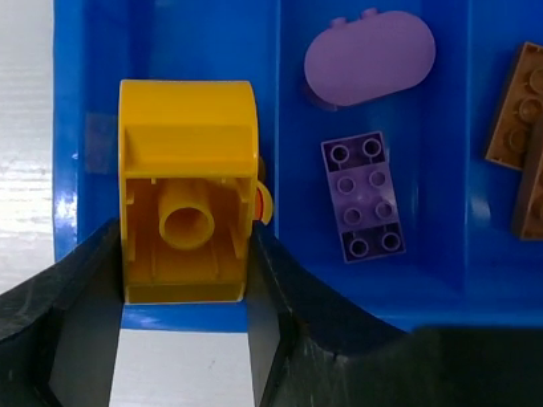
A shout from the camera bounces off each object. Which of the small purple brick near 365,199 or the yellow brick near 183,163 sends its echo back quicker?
The yellow brick
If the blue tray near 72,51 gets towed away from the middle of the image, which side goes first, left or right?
Left
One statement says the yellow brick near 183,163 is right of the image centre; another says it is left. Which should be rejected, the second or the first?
The first
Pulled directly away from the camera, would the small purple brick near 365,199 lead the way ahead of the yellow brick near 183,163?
Yes
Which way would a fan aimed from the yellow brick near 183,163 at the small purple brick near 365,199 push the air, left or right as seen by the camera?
Right
